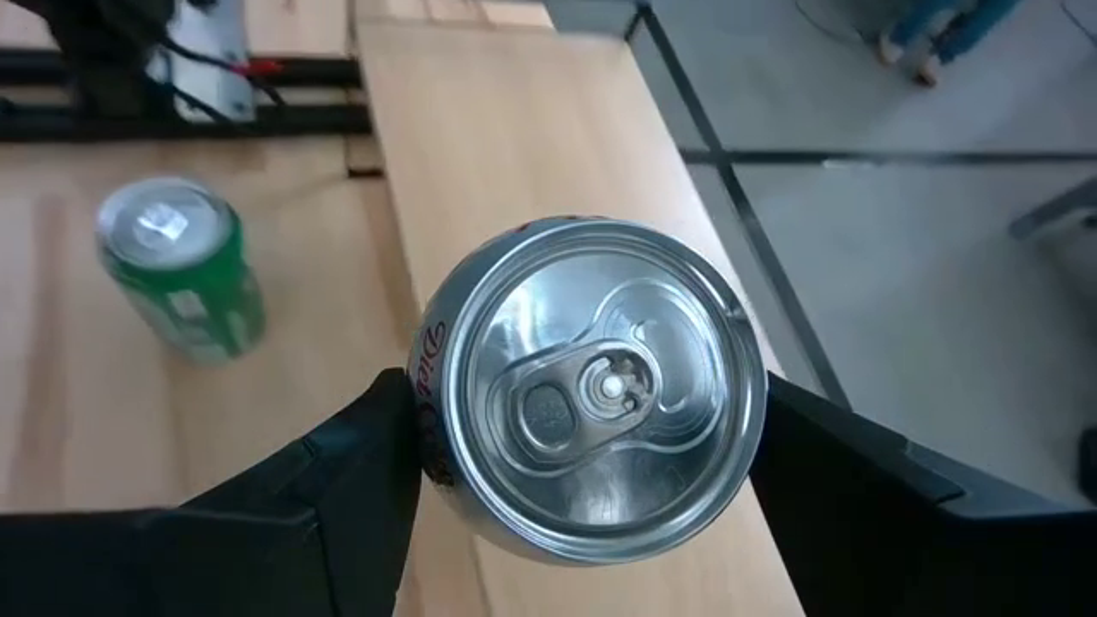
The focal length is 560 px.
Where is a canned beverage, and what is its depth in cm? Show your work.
Location: (588, 371)
Edges: (415, 390), (765, 390)
Size in pixels = 765 − 415 = 350 px
Physical size ≈ 5.8 cm
Depth = focal length × physical size / size in pixels = 560 × 5.8 / 350 = 9.3 cm
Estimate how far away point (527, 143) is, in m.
0.339
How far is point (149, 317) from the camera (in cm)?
29.9
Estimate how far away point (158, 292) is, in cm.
27.2
